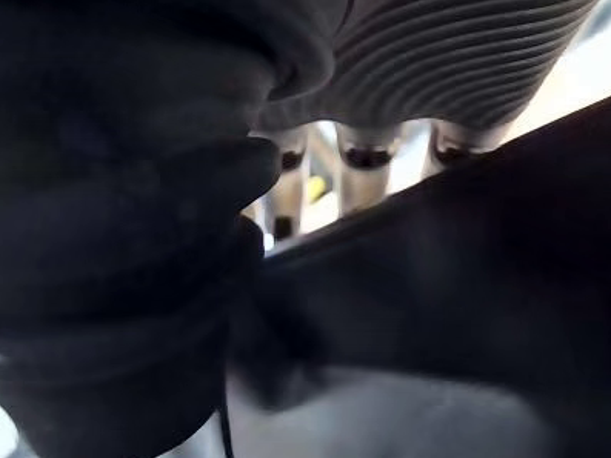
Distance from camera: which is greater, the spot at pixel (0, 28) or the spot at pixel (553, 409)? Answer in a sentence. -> As for the spot at pixel (0, 28) and the spot at pixel (553, 409), the farther away is the spot at pixel (553, 409).
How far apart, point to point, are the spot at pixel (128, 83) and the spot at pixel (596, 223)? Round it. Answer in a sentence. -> The spot at pixel (596, 223) lies at a distance from the spot at pixel (128, 83) of about 9 cm.
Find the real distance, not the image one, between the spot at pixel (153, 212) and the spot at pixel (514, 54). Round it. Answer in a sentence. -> Measured point to point, the spot at pixel (153, 212) and the spot at pixel (514, 54) are 6 cm apart.
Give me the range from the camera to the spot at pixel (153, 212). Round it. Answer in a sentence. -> Seen from the camera, the spot at pixel (153, 212) lies at a depth of 6 cm.
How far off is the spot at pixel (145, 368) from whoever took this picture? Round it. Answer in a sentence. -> The spot at pixel (145, 368) has a depth from the camera of 6 cm.
